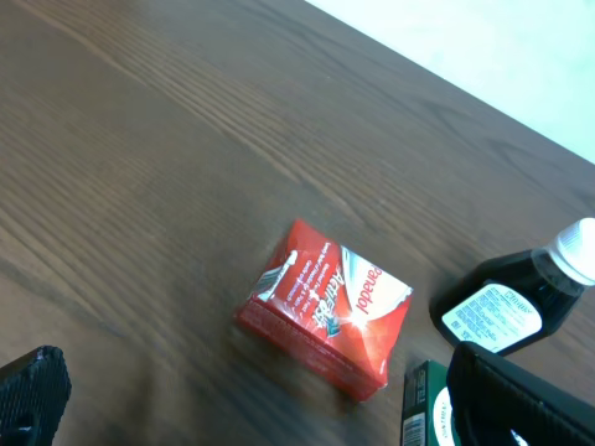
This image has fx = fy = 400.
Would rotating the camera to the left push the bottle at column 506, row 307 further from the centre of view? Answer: yes
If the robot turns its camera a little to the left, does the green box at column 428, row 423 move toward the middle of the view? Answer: no
